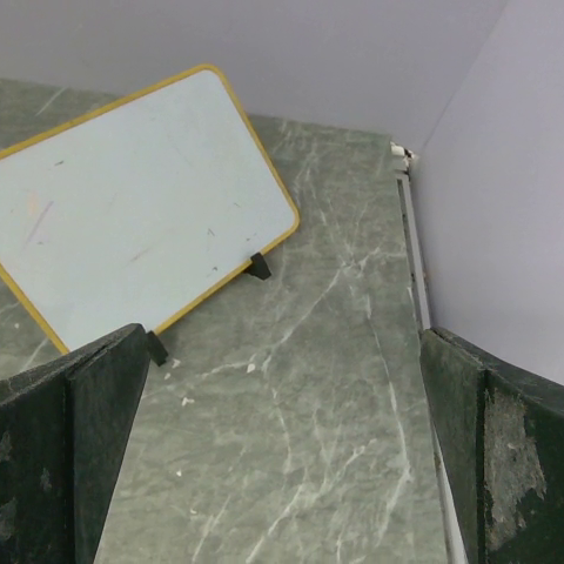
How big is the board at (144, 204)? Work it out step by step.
Real span ≈ 29.5 cm
Edge pixels: (5, 280), (259, 142)
Span in pixels = √((259 - 5)² + (280 - 142)²) = 289 px
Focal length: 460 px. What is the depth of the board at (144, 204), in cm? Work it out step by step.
Depth = focal length × real span / span in pixels = 460 × 29.5 / 289 = 47.0 cm
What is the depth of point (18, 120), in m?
0.590
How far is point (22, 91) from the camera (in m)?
0.616
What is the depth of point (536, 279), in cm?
42.7
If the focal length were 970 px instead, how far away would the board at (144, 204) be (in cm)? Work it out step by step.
Depth = focal length × real span / span in pixels = 970 × 29.5 / 289 = 99.0 cm
